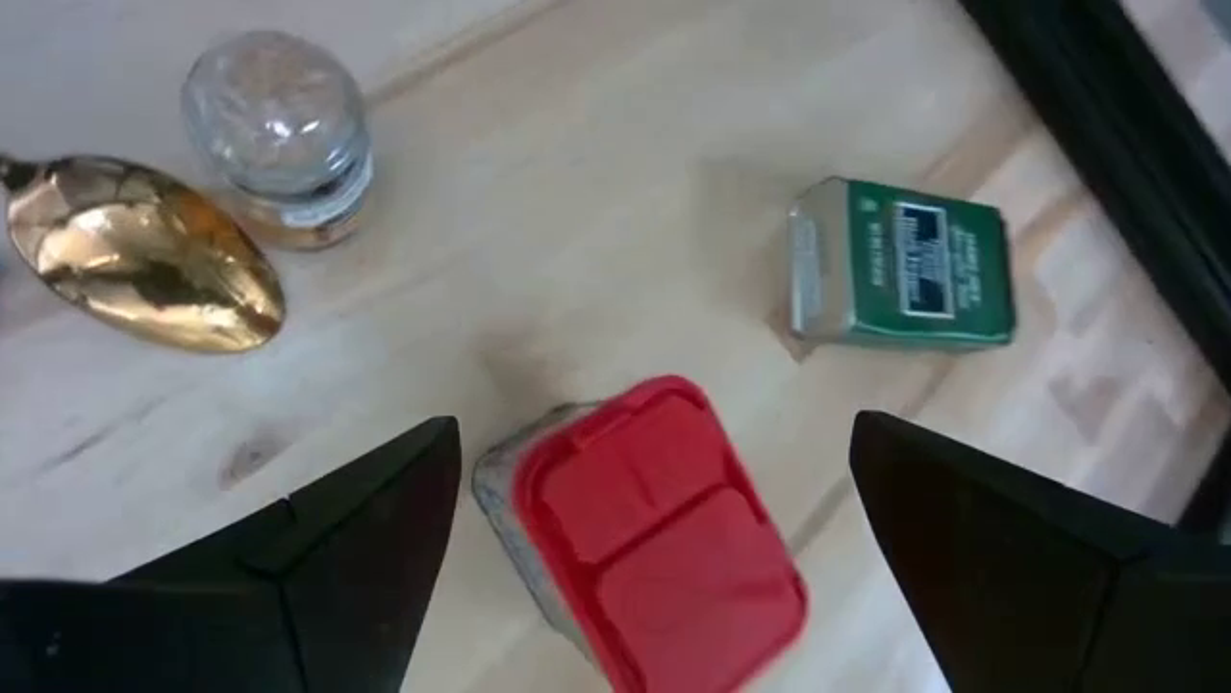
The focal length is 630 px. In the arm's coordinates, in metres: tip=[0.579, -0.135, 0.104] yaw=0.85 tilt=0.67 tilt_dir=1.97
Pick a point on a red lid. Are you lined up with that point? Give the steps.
Red lid: pixel (643, 516)
Going straight down, the gripper lands at: (631, 456)
Offset right in the image ≈ 0.003 m
Offset up in the image ≈ -0.011 m
Image right, in the arm's axes = (cos(yaw), sin(yaw)) = (cos(0.85), sin(0.85)) = (0.660, 0.751)
Image up, in the arm's axes = (-sin(yaw), cos(yaw)) = (-0.751, 0.660)
Move = offset right × image right + offset up × image up = 0.003 × (0.660, 0.751) + (-0.011) × (-0.751, 0.660) = (0.010, -0.005) m
New position = tip + move = (0.579, -0.135) + (0.010, -0.005) = (0.589, -0.140) m
Distance to move = √(0.010² + (-0.005)²) = 0.011 m
Lined up (within 0.02 m)? 0.011 < 0.02, so yes
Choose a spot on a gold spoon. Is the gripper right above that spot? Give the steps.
Gold spoon: pixel (129, 243)
Going straight down, the gripper lands at: (631, 456)
Offset right in the image ≈ -0.116 m
Offset up in the image ≈ 0.056 m
Image right, in the arm's axes = (cos(yaw), sin(yaw)) = (cos(0.85), sin(0.85)) = (0.660, 0.751)
Image up, in the arm's axes = (-sin(yaw), cos(yaw)) = (-0.751, 0.660)
Move = offset right × image right + offset up × image up = -0.116 × (0.660, 0.751) + 0.056 × (-0.751, 0.660) = (-0.119, -0.050) m
New position = tip + move = (0.579, -0.135) + (-0.119, -0.050) = (0.460, -0.185) m
Distance to move = √((-0.119)² + (-0.050)²) = 0.129 m
Lined up (within 0.02 m)? 0.129 ≥ 0.02, so no
